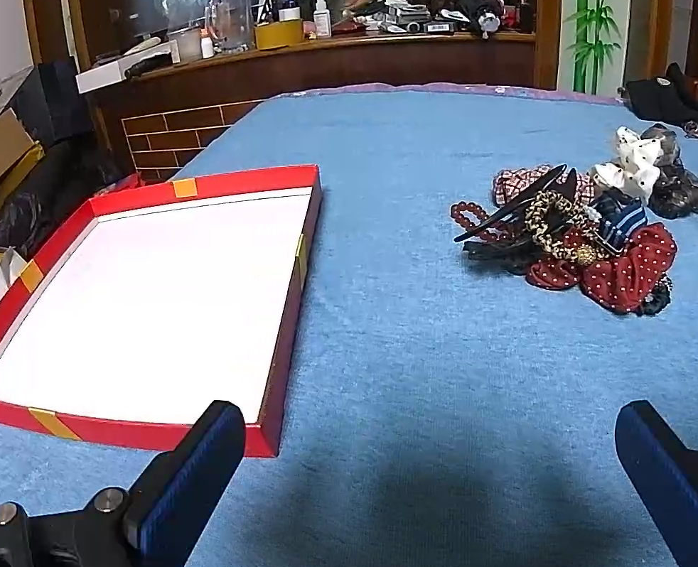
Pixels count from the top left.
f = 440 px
Prompt: Find the distance between the surface at [530, 504] and the camera.
Response: around 16.0 cm

Prompt: Can you estimate how far the surface at [104, 291] is from the surface at [530, 504]?
Response: around 32.9 cm

Prompt: How far away does the surface at [497, 292] sit from the point where this was shot?
Response: around 27.3 cm

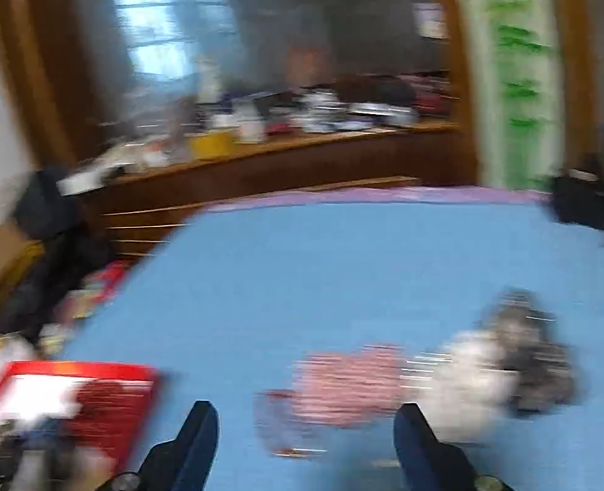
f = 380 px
Prompt: Find the distance between the surface at [530, 280] and the camera.
Response: around 36.3 cm

Prompt: Can you estimate how far the surface at [525, 480] is from the surface at [148, 479]?
Response: around 23.7 cm

Prompt: How far away does the surface at [389, 362] sit from the point where this was shot?
Response: around 27.6 cm

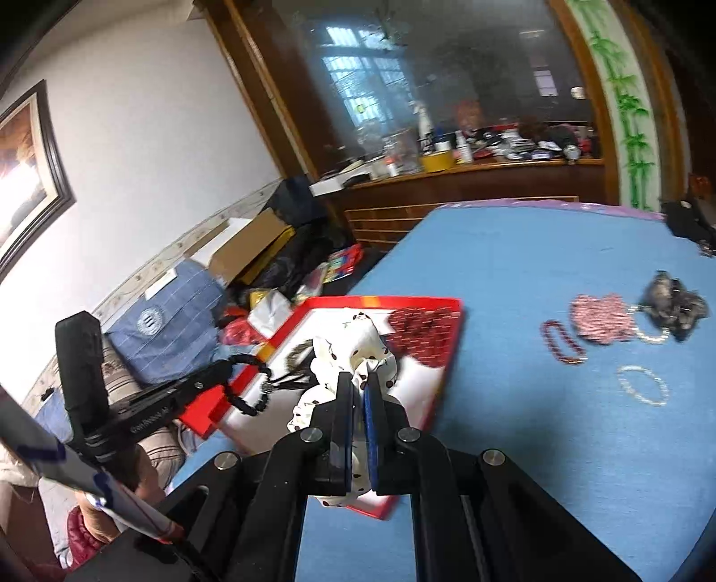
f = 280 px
Prompt: Find the distance between the surface at [440, 273] and the camera.
Response: around 44.9 cm

Prompt: Can you estimate how far the surface at [288, 454] is from the surface at [525, 433]?
Response: around 22.3 cm

Prompt: How far away does the surface at [490, 317] sit from the point where this was shot?
Response: around 32.3 cm

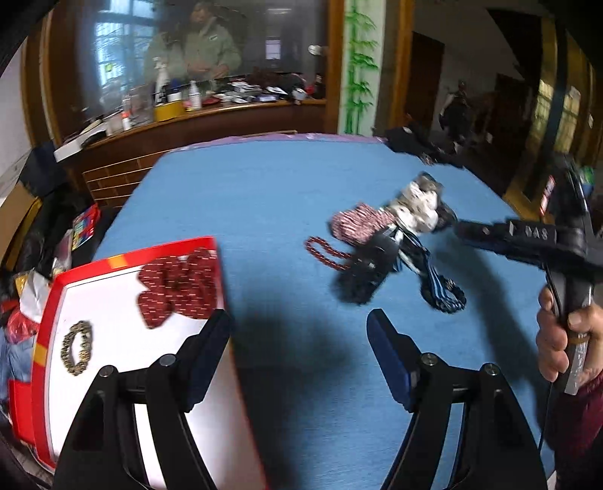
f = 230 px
Prompt: Find the distance between the surface at [259, 281] and the camera.
Response: around 25.2 cm

Prompt: Can you estimate how far the surface at [183, 244] is from the surface at [259, 281]?
Response: around 9.9 cm

Prompt: How far away does the surface at [403, 320] sit from the point where this was shot?
Response: around 21.9 cm

